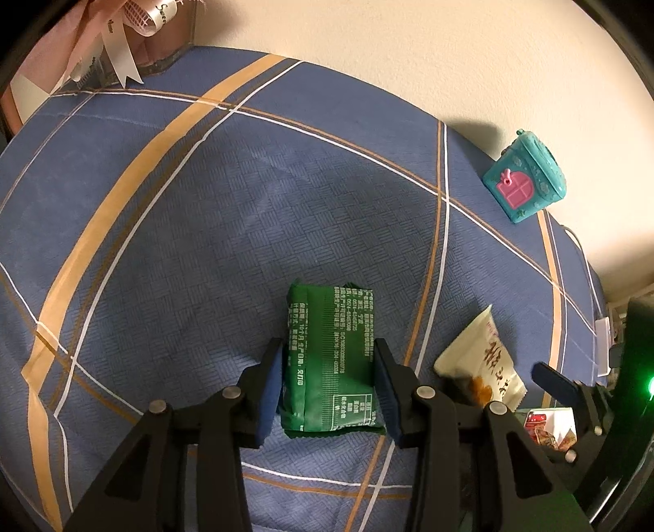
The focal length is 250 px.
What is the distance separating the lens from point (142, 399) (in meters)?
0.096

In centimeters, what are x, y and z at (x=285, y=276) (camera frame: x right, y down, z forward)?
(-2.2, -0.2, 13.7)

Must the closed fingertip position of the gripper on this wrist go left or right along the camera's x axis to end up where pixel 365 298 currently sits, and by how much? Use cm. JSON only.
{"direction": "right", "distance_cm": 1.9}

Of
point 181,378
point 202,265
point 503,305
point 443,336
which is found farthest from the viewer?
point 503,305

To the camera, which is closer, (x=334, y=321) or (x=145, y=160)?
(x=334, y=321)

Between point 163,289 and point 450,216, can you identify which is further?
point 450,216

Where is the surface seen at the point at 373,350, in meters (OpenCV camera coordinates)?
(0.022, 0.032, 0.110)

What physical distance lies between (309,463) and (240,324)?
85 mm

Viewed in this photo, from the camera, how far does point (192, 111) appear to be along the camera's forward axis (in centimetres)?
15.8

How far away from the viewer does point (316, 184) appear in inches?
6.36

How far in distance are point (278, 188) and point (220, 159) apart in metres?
0.050

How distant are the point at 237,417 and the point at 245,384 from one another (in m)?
0.015

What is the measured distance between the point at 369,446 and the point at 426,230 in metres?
0.153

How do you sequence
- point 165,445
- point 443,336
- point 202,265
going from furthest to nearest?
1. point 443,336
2. point 202,265
3. point 165,445

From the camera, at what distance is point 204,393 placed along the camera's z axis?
4.24 inches

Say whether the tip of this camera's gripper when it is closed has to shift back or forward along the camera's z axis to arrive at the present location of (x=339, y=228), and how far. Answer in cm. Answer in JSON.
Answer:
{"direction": "forward", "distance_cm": 2.5}

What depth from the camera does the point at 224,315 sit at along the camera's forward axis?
0.402ft

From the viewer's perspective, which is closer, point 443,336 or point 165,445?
point 165,445

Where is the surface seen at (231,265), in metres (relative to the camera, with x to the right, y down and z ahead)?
(-0.051, -0.008, 0.131)

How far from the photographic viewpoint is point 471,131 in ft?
0.821

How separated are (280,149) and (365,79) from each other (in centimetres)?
19.0

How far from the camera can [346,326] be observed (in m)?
0.112

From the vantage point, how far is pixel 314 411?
0.097m

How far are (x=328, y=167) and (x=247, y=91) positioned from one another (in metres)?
0.125

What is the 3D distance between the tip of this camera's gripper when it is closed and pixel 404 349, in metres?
0.050

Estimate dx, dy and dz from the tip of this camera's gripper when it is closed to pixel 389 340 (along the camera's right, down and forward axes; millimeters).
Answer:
(38, 0, 12)

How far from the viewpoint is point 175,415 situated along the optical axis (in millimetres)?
64
